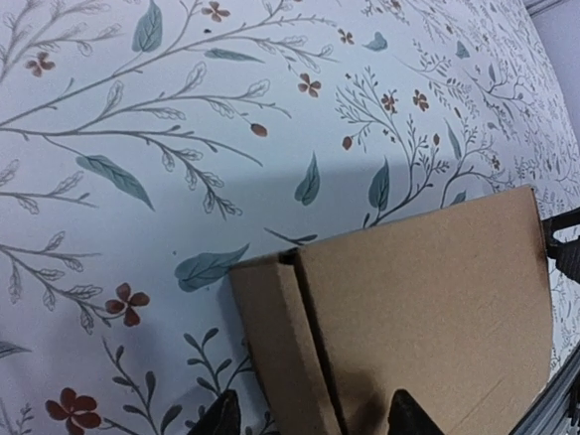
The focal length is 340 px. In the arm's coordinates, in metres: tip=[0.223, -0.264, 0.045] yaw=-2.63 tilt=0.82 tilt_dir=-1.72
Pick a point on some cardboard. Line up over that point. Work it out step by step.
Cardboard: pixel (429, 305)
Going straight down, the gripper lands at: (315, 408)
Offset right in the picture ≈ 0.043 m
Offset up in the picture ≈ 0.031 m
Picture right, in the arm's axes = (cos(yaw), sin(yaw)) = (cos(-2.63), sin(-2.63)) = (-0.872, -0.490)
Picture up, in the arm's axes = (-sin(yaw), cos(yaw)) = (0.490, -0.872)
Move = offset right × picture right + offset up × picture up = 0.043 × (-0.872, -0.490) + 0.031 × (0.490, -0.872) = (-0.022, -0.048) m
Goal = tip + move = (0.223, -0.264) + (-0.022, -0.048) = (0.201, -0.312) m
Distance to move = √((-0.022)² + (-0.048)²) = 0.053 m
Already lined up (within 0.02 m)? 0.053 ≥ 0.02, so no
